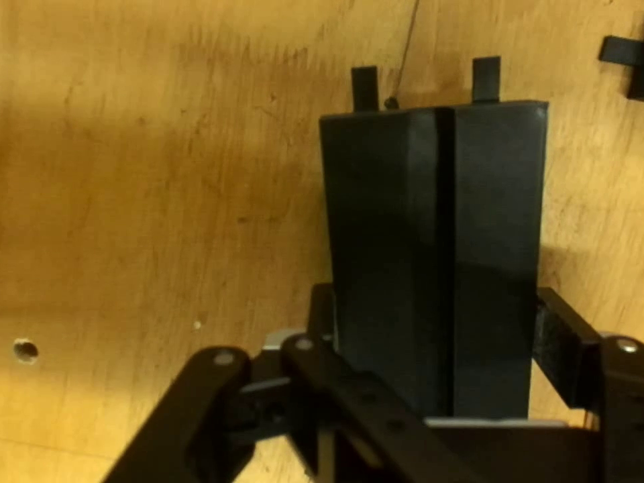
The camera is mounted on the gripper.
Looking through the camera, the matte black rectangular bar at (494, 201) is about 14.3 cm away.
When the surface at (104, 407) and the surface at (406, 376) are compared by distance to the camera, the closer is the surface at (406, 376).
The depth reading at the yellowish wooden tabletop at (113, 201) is 17.9 cm.
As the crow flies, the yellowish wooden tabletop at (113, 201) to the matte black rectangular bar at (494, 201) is 13.0 cm.
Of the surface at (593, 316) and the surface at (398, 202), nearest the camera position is the surface at (398, 202).
